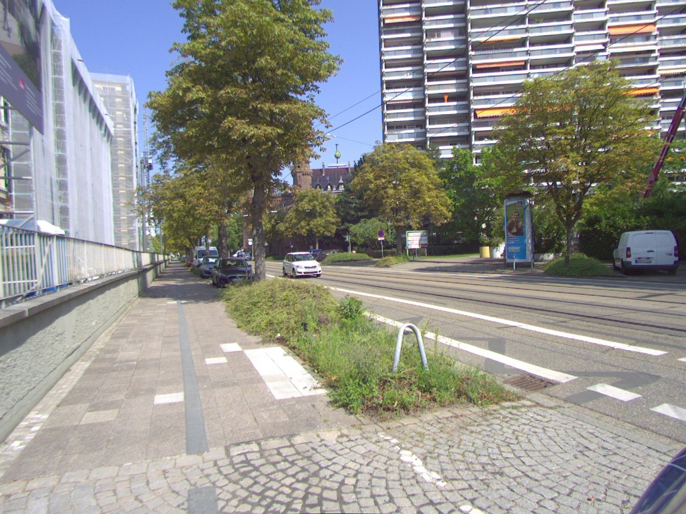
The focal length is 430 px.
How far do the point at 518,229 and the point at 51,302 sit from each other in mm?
23600

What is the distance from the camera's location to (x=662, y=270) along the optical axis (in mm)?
17464

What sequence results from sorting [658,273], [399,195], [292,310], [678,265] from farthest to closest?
[399,195]
[678,265]
[658,273]
[292,310]

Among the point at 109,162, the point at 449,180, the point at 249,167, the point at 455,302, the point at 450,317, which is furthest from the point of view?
the point at 109,162

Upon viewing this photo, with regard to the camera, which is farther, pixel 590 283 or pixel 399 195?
pixel 399 195

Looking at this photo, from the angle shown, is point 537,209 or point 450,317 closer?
point 450,317

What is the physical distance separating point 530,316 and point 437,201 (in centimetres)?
2987

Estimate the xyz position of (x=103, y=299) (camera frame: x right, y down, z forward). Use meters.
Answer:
(-4.63, 0.79, 8.23)

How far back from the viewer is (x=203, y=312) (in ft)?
33.7

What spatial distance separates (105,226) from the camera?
5947cm

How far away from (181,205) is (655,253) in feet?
74.1

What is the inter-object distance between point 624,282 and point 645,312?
6.56 meters

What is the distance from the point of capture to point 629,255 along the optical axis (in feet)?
56.1

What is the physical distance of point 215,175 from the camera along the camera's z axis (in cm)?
2182

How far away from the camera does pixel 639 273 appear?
1730 centimetres

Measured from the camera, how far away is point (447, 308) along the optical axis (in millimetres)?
9921

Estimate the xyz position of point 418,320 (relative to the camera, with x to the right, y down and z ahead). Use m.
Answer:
(1.55, 1.26, 8.79)

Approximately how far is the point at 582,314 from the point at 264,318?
613cm

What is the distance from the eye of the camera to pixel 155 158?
2514 centimetres

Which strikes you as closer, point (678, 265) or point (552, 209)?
point (678, 265)

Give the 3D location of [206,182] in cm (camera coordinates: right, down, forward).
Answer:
(-685, -363, 2137)

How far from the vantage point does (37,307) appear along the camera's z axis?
429cm

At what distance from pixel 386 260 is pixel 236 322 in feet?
89.1
